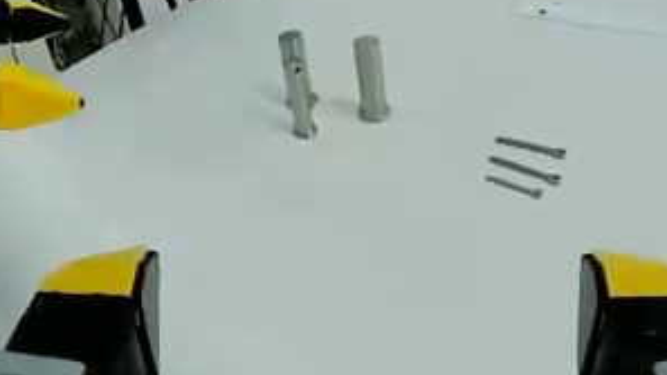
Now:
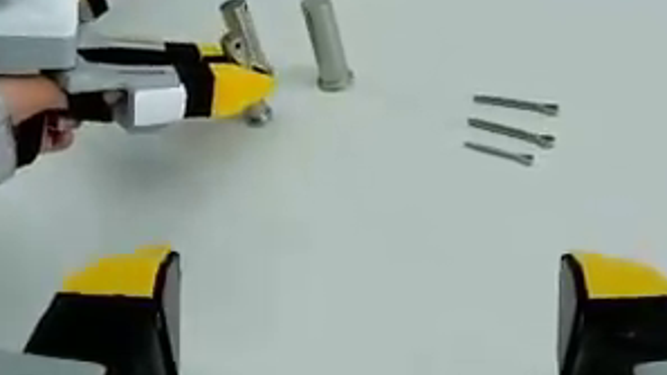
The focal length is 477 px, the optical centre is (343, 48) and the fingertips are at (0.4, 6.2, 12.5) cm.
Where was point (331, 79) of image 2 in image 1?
[371, 111]
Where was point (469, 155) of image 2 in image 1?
[489, 188]
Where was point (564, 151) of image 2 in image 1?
[571, 189]
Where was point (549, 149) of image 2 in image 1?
[556, 186]
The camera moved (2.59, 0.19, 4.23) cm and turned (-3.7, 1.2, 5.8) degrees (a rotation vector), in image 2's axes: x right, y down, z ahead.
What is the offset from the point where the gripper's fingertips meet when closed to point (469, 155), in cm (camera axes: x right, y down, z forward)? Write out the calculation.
Match in image 1: (489, 188)
Lens distortion: too large to triangulate
Depth ≈ 24.8 cm
Right of the camera ≈ 6.8 cm
Down from the camera ≈ 5.8 cm
Offset = (right, down, depth) − fingertips = (6.8, 5.8, 24.8) − (0.4, 6.2, 12.5) = (6.4, -0.4, 12.3) cm
Between the fingers? no
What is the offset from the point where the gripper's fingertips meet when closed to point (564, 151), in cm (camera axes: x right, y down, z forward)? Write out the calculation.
Match in image 1: (571, 189)
Lens distortion: too large to triangulate
Depth ≈ 23.4 cm
Right of the camera ≈ 12.0 cm
Down from the camera ≈ 5.6 cm
Offset = (right, down, depth) − fingertips = (12.0, 5.6, 23.4) − (0.4, 6.2, 12.5) = (11.6, -0.6, 10.9) cm
Between the fingers? no
